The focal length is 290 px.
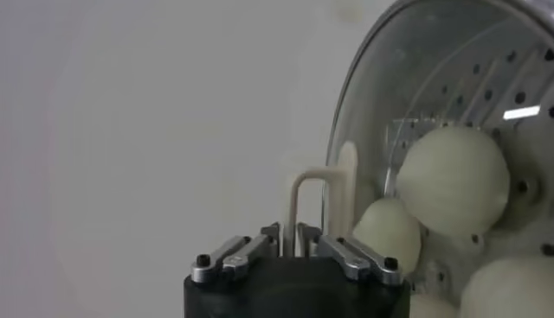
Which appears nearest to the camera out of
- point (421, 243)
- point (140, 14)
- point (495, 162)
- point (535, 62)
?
point (495, 162)

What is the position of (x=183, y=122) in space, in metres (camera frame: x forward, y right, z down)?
(0.504, -0.169, -0.067)

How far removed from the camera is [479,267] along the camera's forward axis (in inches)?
7.51

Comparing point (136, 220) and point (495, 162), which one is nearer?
point (495, 162)

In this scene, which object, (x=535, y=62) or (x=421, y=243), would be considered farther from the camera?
(x=421, y=243)

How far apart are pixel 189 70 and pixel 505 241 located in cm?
48.5

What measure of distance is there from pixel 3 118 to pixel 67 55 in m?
0.16

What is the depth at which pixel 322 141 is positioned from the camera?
51.5 centimetres

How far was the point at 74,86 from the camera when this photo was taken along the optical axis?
50.2 cm

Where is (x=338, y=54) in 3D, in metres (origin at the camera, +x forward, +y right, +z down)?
(0.511, 0.107, -0.191)

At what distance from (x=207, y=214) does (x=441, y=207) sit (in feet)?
1.33

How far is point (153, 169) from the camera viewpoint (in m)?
0.51

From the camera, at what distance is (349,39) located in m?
0.51

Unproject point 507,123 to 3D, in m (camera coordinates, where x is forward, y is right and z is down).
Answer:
(0.203, 0.165, -0.027)

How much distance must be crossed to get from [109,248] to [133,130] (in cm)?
21.6

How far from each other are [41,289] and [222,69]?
0.51m

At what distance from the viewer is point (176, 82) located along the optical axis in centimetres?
49.8

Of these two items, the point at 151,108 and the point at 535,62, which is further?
the point at 151,108

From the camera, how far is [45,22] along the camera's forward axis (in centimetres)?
49.8

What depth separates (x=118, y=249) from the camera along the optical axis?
19.97 inches

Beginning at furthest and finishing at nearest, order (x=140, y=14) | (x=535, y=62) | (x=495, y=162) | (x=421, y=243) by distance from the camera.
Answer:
(x=140, y=14) → (x=421, y=243) → (x=535, y=62) → (x=495, y=162)

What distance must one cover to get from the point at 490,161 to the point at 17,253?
699 millimetres

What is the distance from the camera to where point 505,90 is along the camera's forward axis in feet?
0.70
